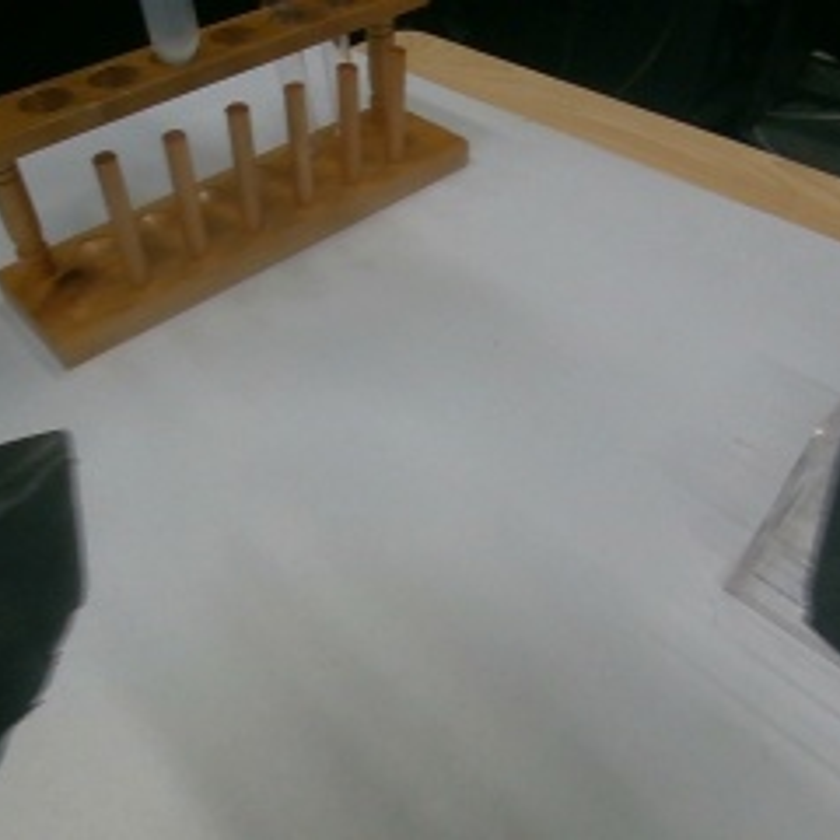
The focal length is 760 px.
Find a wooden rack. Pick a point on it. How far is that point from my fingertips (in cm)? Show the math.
Where the fingertips would meet: pixel (426, 463), depth ≈ 11.2 cm
Wooden rack: pixel (96, 288), depth ≈ 32.9 cm
Forward = object depth - fingertip depth = 32.9 - 11.2 = 21.7 cm
Right of the fingertips ≈ -12.6 cm
Down from the fingertips ≈ -6.3 cm
Straight-line distance = √(forward² + right² + down²) = √(21.7² + (-12.6)² + (-6.3)²) = 25.9 cm
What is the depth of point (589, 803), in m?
0.196
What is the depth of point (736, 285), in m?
0.339
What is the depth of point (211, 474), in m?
0.276
